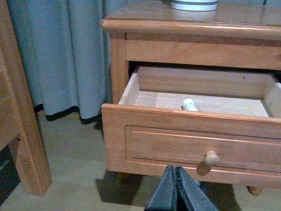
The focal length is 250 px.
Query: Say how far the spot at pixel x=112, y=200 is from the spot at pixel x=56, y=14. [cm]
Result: 65.6 cm.
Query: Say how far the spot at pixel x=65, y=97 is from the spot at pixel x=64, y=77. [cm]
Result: 9.0 cm.
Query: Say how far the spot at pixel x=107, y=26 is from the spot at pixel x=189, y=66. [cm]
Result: 21.9 cm.
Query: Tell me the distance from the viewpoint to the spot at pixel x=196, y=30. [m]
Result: 0.502 m.
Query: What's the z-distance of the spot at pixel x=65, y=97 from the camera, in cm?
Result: 107.3 cm.
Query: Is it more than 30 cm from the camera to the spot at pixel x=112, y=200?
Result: Yes.
